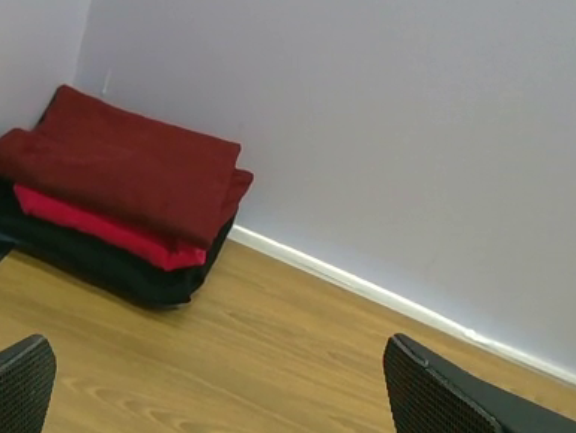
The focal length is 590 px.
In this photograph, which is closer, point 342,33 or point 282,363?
point 282,363

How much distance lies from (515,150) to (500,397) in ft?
2.170

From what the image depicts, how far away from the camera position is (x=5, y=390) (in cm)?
11.2

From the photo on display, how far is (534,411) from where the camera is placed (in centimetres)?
9.5

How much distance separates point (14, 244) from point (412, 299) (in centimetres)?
51.6

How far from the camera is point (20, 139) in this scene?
0.548 meters

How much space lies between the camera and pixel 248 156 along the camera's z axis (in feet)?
2.437

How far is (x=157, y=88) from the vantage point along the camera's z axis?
0.715 metres

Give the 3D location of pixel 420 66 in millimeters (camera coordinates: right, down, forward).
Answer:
(144, -164, 680)

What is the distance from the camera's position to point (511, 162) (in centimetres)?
71.9

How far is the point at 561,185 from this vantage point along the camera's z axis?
0.727 m

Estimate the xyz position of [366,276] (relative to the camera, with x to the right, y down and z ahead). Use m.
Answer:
(0.105, 0.084, 0.804)

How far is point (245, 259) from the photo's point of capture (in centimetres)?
73.1

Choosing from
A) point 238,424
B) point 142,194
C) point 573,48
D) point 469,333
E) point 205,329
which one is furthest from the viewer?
point 469,333

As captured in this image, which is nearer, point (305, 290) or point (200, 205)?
point (200, 205)

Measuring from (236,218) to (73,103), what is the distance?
0.250 metres

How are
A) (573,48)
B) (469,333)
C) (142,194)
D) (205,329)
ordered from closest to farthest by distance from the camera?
(142,194)
(205,329)
(573,48)
(469,333)

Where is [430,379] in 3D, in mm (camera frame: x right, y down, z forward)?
(28, 32, 115)

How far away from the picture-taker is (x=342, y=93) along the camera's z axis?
699 millimetres

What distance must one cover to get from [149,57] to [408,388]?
2.105 feet

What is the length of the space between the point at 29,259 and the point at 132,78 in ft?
0.866

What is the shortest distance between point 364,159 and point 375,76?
0.098m

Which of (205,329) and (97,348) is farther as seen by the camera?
(205,329)
